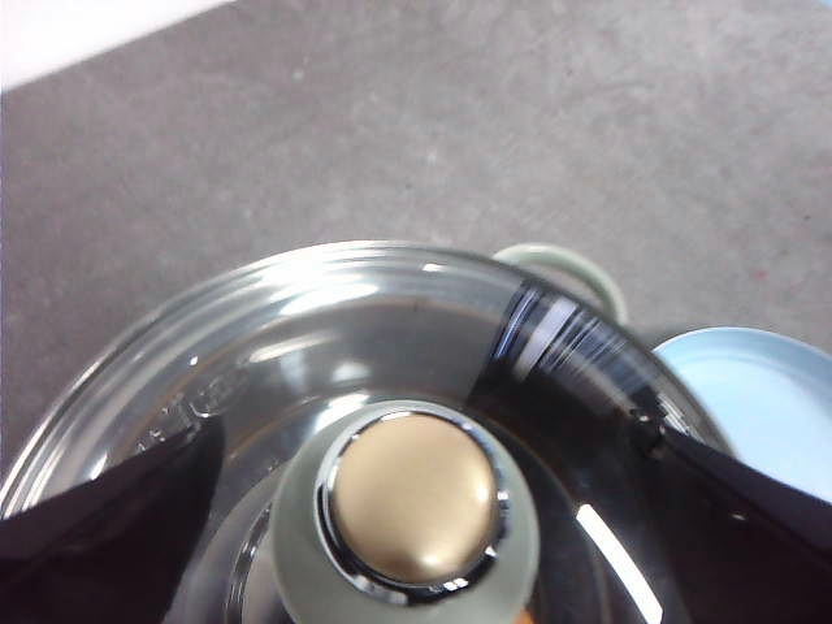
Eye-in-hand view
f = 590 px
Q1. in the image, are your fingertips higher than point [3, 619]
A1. yep

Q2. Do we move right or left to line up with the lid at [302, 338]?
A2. left

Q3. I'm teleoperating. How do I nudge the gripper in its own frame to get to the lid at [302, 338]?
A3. left by 5.0 centimeters, down by 2.2 centimeters, forward by 10.5 centimeters

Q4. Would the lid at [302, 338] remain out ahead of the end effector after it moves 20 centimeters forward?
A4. nope

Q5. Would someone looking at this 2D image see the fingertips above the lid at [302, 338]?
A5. nope

